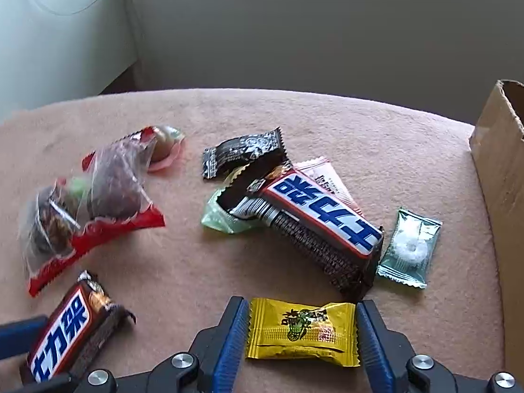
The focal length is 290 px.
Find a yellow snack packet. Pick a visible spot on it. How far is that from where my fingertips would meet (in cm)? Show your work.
Where the fingertips would meet: at (300, 313), depth ≈ 12.9 cm
Yellow snack packet: at (282, 329), depth ≈ 11.3 cm
Forward = object depth - fingertip depth = 11.3 - 12.9 = -1.6 cm
Right of the fingertips ≈ -0.8 cm
Down from the fingertips ≈ 0.3 cm
Straight-line distance = sqrt(forward^2 + right^2 + down^2) = sqrt((-1.6)^2 + (-0.8)^2 + 0.3^2) = 1.8 cm
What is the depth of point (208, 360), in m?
0.08
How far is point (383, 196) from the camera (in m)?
0.16
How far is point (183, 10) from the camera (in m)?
0.48
